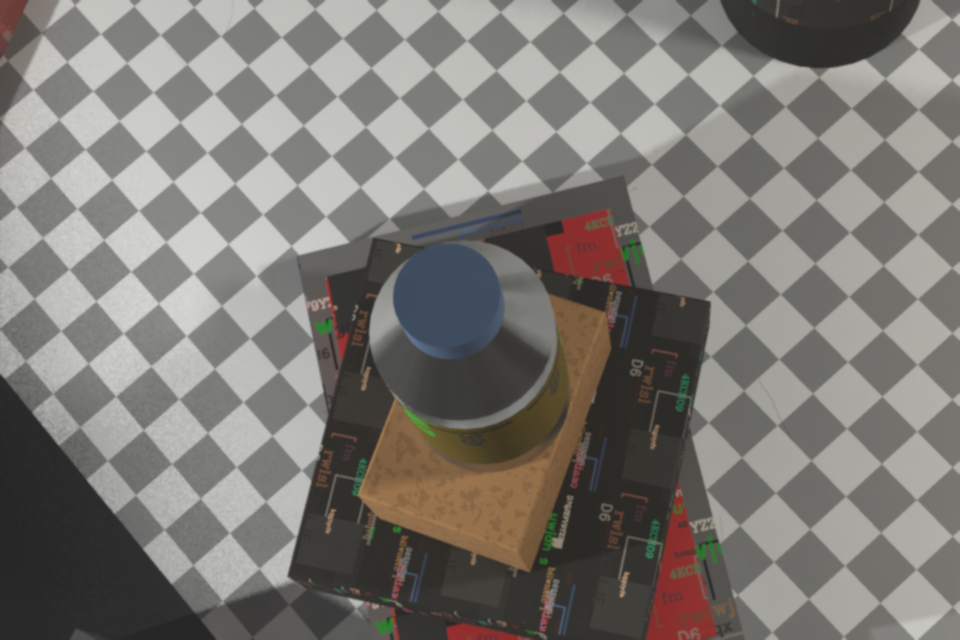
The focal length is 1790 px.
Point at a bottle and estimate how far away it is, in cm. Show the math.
Pixel: (472, 354)
Edges: (383, 379), (559, 335)
Apparent span = √((559 − 383)² + (379 − 335)²) = 181 px
Physical span ≈ 5.3 cm
Distance = focal length × physical span ÷ apparent span = 1790 × 5.3 ÷ 181 = 52.4 cm
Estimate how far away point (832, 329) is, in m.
0.725
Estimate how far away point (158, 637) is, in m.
0.721
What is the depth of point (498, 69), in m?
0.771
